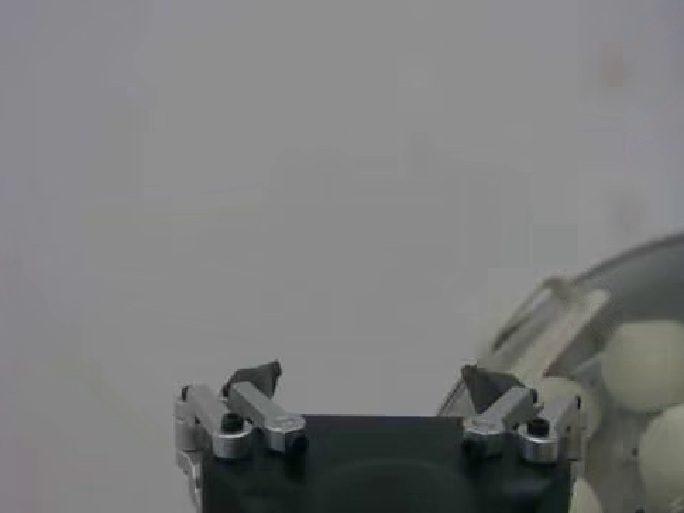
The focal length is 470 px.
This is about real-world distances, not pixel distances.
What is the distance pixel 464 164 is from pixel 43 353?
59.1cm

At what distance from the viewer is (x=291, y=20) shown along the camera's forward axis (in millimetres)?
630

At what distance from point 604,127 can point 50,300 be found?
2.568ft

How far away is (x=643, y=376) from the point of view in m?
0.34

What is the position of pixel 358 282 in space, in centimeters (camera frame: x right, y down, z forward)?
(2.3, 3.4, 61.3)

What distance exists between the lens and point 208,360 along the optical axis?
1.931ft

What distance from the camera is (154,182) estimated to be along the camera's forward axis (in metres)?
0.60

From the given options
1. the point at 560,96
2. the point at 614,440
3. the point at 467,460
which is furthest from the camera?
the point at 560,96

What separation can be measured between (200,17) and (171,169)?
20.9 cm

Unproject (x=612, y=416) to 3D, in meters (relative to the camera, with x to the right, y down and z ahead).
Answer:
(0.212, 0.125, 0.353)

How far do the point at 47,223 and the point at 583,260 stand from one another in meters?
0.71

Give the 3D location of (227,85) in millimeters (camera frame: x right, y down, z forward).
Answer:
(-151, -226, 617)

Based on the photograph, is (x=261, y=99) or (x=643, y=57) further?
(x=643, y=57)

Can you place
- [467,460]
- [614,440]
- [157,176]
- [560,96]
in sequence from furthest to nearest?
[560,96]
[157,176]
[614,440]
[467,460]

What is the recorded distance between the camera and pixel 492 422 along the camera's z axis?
0.16 meters

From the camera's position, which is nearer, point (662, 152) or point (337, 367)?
point (337, 367)

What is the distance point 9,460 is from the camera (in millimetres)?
559

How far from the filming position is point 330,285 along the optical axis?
24.01 inches

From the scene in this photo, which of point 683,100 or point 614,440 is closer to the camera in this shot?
point 614,440

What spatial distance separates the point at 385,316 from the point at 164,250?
297 millimetres

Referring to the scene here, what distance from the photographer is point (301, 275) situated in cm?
60.7

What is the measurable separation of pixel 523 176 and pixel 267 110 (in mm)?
363

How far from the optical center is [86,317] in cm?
58.0
